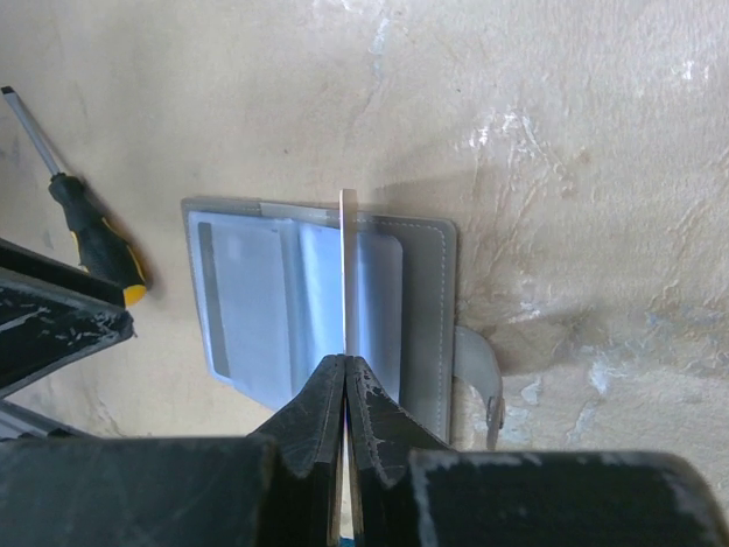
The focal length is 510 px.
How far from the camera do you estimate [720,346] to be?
0.485 feet

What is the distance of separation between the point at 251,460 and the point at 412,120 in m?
0.170

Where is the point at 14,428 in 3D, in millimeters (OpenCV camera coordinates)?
(-411, 182, 576)

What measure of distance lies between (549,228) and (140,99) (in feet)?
0.751

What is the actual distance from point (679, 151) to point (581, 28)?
4.5 cm

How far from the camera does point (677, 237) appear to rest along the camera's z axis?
0.483 feet

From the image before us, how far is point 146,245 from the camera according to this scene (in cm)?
31.1

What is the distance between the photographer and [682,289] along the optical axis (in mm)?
150

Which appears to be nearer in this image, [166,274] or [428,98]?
[428,98]

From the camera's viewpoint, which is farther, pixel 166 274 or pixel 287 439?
pixel 166 274

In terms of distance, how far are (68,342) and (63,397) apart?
334mm

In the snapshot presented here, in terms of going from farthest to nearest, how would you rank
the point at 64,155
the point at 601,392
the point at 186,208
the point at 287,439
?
1. the point at 64,155
2. the point at 186,208
3. the point at 601,392
4. the point at 287,439

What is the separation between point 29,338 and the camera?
0.185 m

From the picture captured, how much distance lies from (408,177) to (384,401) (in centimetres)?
11.1

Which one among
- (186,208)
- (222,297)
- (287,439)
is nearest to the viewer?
(287,439)

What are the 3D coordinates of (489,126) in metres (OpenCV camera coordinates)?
(0.041, -0.049, 0.170)

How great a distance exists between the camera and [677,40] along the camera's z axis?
13.6 cm

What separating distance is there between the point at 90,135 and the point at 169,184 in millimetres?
83

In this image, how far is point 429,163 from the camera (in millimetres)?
186

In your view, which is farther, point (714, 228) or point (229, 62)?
point (229, 62)

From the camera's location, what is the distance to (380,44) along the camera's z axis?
18.5 centimetres

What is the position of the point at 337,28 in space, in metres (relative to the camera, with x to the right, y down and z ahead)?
(-0.010, -0.093, 0.194)

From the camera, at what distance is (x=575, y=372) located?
0.574 feet
